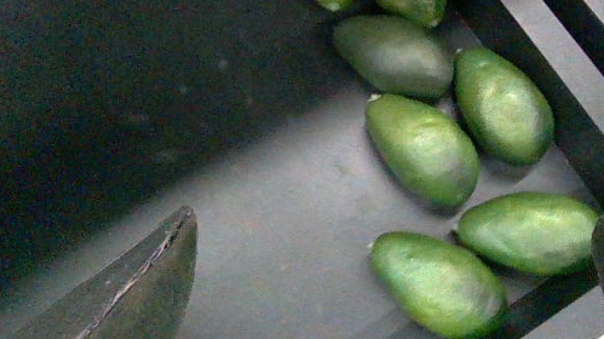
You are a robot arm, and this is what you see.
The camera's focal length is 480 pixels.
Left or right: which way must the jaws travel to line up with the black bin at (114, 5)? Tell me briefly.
left
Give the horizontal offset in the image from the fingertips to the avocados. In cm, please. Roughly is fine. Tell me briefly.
Around 4 cm to the right.
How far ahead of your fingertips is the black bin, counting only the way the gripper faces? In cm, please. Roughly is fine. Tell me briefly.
It's 33 cm.
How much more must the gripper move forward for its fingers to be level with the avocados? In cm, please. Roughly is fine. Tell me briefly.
Roughly 20 cm ahead of the tips.
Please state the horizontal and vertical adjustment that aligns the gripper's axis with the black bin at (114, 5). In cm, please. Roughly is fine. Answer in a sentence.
It's 22 cm to the left and 5 cm down in the gripper's frame.
